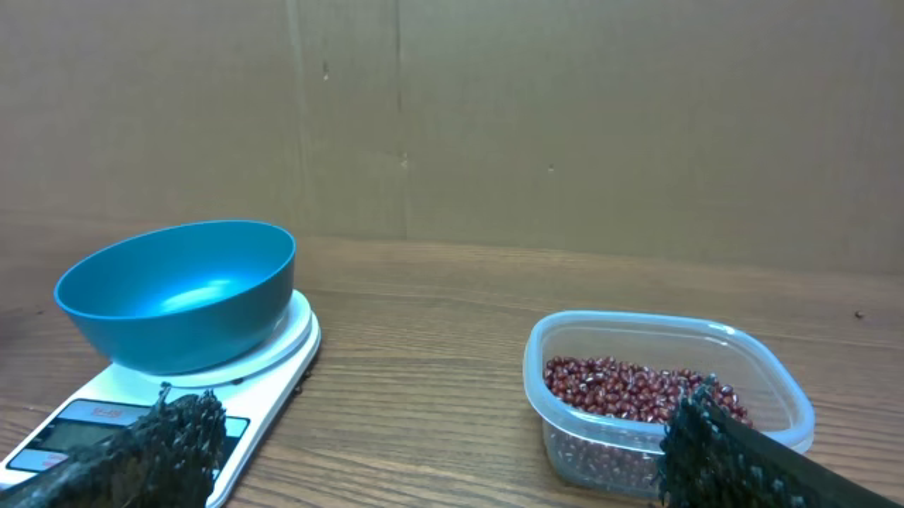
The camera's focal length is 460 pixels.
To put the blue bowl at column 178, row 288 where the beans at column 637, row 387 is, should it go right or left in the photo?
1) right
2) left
1) right

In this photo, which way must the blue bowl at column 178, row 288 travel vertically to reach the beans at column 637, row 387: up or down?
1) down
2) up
1) down

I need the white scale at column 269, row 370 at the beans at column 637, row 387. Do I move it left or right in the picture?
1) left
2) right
2) right

